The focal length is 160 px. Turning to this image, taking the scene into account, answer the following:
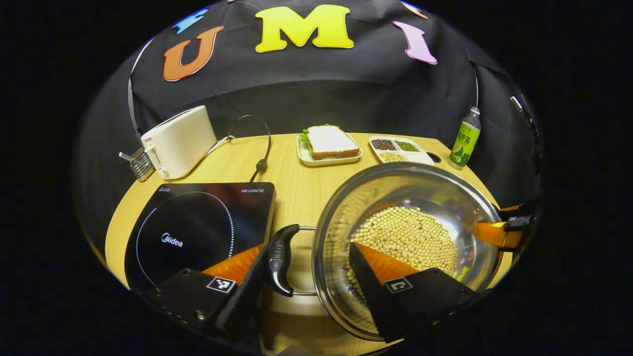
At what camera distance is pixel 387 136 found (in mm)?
431

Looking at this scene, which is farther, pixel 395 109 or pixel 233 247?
pixel 395 109

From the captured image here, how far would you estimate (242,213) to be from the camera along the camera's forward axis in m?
0.171

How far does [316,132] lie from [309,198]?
0.199m

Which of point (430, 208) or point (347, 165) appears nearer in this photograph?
point (430, 208)

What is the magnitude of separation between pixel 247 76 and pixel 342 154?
1.448 ft

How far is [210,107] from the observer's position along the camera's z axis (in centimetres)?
42.2

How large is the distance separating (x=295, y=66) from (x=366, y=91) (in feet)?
0.849

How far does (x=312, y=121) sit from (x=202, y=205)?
0.456 metres

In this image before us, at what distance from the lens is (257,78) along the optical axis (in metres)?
0.394

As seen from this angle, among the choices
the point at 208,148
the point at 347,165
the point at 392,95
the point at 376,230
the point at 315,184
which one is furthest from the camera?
the point at 392,95

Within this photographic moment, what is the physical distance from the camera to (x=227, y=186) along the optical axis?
208 mm

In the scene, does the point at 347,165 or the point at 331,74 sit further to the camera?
the point at 331,74

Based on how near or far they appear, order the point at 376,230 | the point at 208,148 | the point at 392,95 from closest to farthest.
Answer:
the point at 376,230, the point at 208,148, the point at 392,95

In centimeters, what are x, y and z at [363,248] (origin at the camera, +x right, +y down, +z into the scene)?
(4.4, 7.1, 12.8)

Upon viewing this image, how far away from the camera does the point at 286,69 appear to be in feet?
1.271

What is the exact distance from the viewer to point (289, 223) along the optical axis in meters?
0.215

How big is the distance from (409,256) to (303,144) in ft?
1.169

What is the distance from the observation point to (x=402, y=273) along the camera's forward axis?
7.9cm

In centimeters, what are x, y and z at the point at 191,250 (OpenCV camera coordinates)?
(-14.1, 9.2, 12.0)

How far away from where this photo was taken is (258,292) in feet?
0.273

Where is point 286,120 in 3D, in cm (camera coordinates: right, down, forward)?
(-10.0, -23.1, 50.1)

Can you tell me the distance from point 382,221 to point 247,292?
17.6 cm
